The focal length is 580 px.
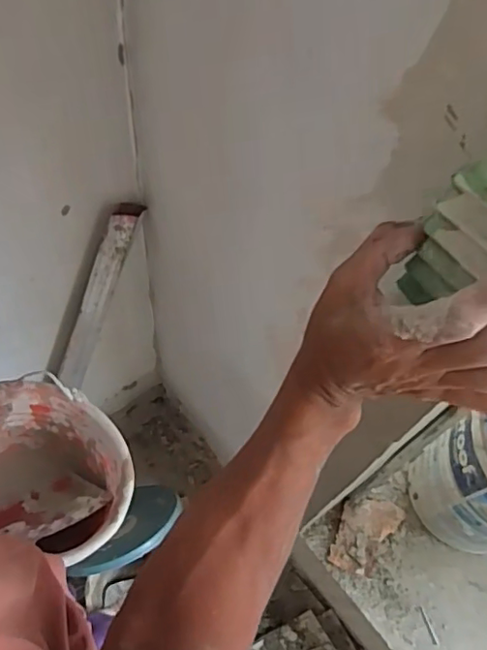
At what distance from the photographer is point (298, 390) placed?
39.2cm

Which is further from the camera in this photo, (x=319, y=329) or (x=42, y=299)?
(x=42, y=299)

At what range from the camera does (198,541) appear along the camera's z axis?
376 mm

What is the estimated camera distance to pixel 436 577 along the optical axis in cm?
106.6

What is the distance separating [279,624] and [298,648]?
2.61 inches

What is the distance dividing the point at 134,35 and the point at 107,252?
0.851 ft

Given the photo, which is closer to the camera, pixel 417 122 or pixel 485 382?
pixel 485 382

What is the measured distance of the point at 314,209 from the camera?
0.516 metres

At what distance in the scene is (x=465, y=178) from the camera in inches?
12.44

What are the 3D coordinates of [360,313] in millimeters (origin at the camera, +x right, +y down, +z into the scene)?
(67, 0, 351)

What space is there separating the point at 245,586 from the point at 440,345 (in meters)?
0.189

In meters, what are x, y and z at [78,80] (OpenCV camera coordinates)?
(-0.159, -0.217, 0.604)

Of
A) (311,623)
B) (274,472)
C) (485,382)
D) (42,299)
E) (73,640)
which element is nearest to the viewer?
(485,382)

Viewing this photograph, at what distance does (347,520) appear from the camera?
108.4 centimetres

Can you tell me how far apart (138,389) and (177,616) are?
3.081 feet

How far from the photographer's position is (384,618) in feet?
3.301

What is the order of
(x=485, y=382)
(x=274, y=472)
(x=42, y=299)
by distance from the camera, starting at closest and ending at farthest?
(x=485, y=382)
(x=274, y=472)
(x=42, y=299)

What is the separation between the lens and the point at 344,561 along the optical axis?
104.7 centimetres

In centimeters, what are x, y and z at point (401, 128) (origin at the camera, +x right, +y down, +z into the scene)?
(9.7, -11.3, 40.5)

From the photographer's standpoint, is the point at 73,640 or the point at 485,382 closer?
the point at 485,382

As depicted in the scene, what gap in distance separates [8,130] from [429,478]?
34.62 inches

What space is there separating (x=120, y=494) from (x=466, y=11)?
54.0 centimetres

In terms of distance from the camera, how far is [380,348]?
0.337 meters
